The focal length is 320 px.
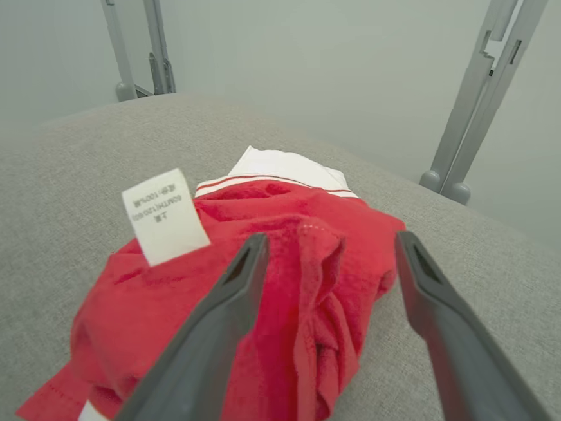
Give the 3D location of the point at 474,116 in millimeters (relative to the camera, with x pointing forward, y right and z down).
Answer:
(534, 346, -168)

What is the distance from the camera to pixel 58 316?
0.220 metres

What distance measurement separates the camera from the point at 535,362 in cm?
18.6

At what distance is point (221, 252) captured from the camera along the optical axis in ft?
0.433

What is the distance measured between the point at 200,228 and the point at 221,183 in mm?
159

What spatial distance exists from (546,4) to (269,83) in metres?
0.612

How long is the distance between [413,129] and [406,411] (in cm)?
57.2

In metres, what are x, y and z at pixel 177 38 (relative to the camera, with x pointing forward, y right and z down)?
(1.070, -0.329, -0.553)

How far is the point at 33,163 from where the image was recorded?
36.3 centimetres

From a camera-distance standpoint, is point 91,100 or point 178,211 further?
point 91,100

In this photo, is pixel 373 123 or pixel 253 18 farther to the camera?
pixel 253 18

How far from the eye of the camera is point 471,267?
252mm

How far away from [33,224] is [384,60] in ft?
1.991

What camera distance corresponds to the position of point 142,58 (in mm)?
1237

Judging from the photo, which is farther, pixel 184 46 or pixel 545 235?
pixel 184 46

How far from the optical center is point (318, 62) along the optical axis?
2.374 ft

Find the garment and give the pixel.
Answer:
(320,275)

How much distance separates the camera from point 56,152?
38.2 cm
